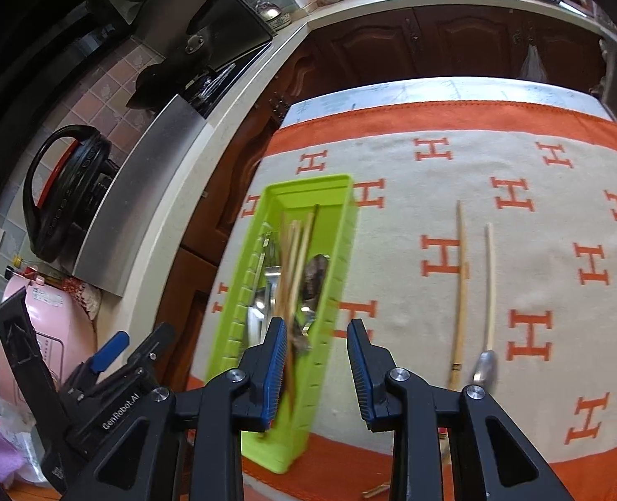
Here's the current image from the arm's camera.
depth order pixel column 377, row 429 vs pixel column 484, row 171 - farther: pixel column 484, row 171
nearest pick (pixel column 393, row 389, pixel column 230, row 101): pixel column 393, row 389
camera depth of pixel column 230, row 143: 0.434 meters
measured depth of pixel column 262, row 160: 0.436 meters
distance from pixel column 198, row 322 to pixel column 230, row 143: 0.329 meters
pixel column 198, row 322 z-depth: 0.394 meters
